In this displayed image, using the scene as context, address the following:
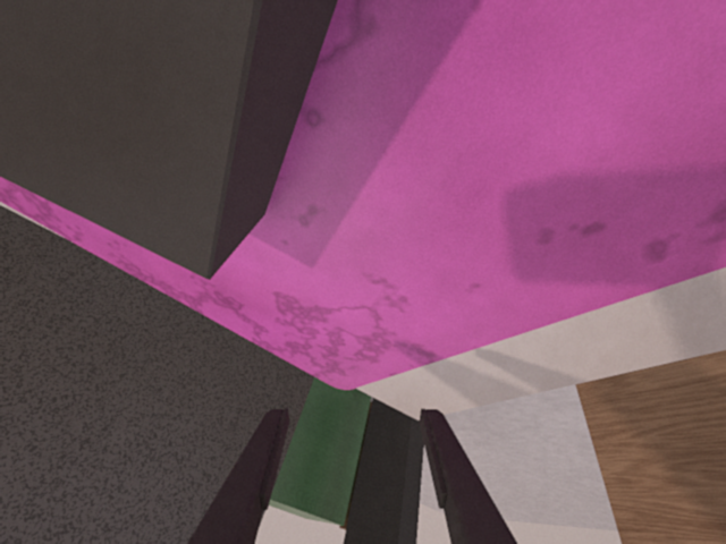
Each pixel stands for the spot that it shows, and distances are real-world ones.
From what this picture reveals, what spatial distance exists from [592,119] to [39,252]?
0.65 meters

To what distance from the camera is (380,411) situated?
1622 millimetres

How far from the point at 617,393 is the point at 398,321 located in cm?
42.1

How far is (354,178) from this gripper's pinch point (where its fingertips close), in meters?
0.08

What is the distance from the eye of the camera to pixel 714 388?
31.5cm

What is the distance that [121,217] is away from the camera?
0.08m

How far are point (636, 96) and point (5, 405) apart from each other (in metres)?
0.59

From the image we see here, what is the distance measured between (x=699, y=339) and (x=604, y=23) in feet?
0.41

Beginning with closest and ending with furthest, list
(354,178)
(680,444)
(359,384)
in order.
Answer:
(354,178) → (359,384) → (680,444)

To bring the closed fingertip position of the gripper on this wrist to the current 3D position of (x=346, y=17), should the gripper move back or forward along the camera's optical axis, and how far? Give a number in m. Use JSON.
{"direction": "back", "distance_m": 0.019}

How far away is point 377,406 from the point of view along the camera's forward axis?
1.68 m

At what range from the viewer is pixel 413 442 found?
131.5cm

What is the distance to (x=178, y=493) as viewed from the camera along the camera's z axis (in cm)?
38.0

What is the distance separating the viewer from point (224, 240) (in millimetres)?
84

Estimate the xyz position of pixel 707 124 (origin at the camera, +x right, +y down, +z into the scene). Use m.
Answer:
(0.081, -0.035, 0.068)

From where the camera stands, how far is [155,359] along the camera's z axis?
1.441 feet

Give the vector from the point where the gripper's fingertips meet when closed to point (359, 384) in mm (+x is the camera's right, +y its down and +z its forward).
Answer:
(0, 40, 125)

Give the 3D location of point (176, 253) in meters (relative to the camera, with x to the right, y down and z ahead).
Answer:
(-0.055, -0.006, 0.085)

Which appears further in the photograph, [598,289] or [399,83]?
[598,289]

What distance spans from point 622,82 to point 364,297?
11.1cm

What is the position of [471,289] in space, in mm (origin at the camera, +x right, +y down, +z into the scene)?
(46, 7, 122)

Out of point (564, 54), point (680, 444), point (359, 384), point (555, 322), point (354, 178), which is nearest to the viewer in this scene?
point (564, 54)

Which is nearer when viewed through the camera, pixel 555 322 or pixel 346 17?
pixel 346 17

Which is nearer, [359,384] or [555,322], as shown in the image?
[555,322]

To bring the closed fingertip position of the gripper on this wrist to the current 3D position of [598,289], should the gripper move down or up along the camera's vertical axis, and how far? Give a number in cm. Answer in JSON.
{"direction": "up", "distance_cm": 3.7}

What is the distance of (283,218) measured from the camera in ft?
0.39

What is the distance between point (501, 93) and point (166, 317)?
0.55m
